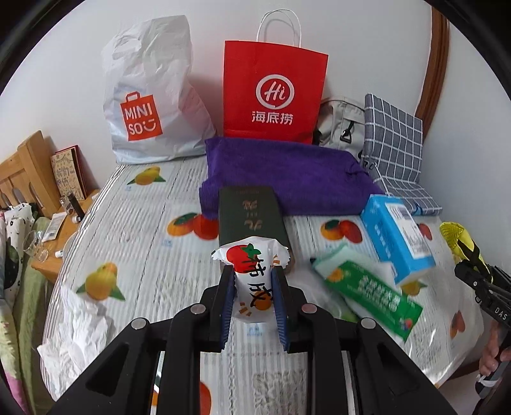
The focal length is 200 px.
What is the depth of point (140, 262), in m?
0.241
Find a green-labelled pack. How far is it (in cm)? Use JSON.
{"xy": [370, 290], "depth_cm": 17.8}
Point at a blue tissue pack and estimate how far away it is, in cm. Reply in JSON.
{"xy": [396, 236], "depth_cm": 24.0}
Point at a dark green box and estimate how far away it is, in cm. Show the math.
Location: (249, 214)
Endpoints: (218, 217), (283, 218)
Size in the image = sqrt((283 - 218)^2 + (218 - 217)^2) = 65 px
Real size: about 7.8 cm
Depth = focal length * real size / size in the image = 200 * 7.8 / 65 = 24.0 cm
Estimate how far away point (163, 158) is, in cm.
39.0
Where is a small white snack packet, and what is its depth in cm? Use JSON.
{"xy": [252, 275], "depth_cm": 11.2}
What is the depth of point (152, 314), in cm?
19.6
